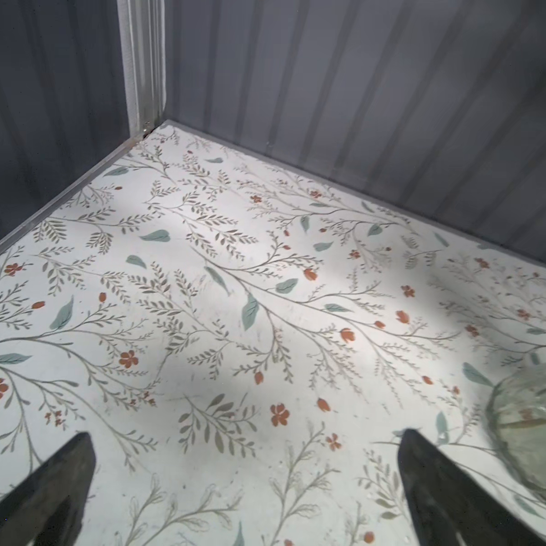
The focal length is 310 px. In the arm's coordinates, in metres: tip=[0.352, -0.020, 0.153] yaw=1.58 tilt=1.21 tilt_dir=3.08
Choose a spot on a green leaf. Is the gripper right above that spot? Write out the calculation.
Green leaf: pixel (63, 315)
Where the gripper would land: (203, 513)
Error right in the image ~ -0.129 m
Error up in the image ~ 0.126 m
Image right, in the arm's axes = (cos(yaw), sin(yaw)) = (cos(1.58), sin(1.58)) = (-0.009, 1.000)
Image up, in the arm's axes = (-sin(yaw), cos(yaw)) = (-1.000, -0.009)
Move = error right * image right + error up * image up = -0.129 * (-0.009, 1.000) + 0.126 * (-1.000, -0.009) = (-0.125, -0.130) m
New position = tip + move = (0.352, -0.020) + (-0.125, -0.130) = (0.227, -0.150) m
Distance to move = sqrt((-0.125)**2 + (-0.130)**2) = 0.180 m
Lined up (within 0.02 m)? 0.180 >= 0.02, so no
